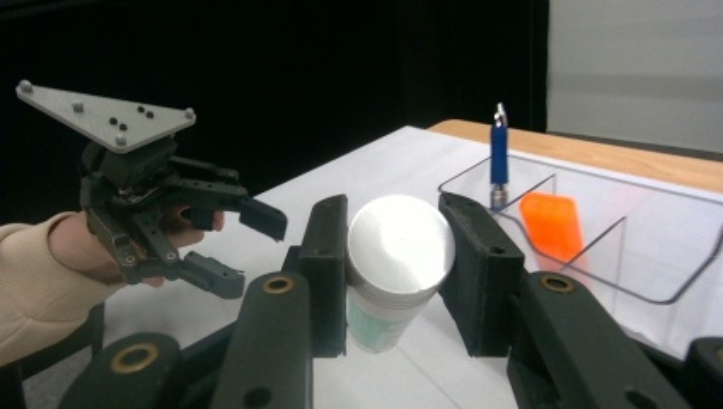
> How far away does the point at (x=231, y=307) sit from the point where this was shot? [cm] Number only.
34.4
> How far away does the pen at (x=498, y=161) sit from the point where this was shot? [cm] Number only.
24.4
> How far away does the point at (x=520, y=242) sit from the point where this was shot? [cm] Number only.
18.9
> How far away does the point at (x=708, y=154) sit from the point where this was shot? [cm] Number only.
135.1
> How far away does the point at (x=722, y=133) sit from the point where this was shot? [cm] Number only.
129.6
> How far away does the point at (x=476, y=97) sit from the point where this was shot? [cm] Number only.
141.3
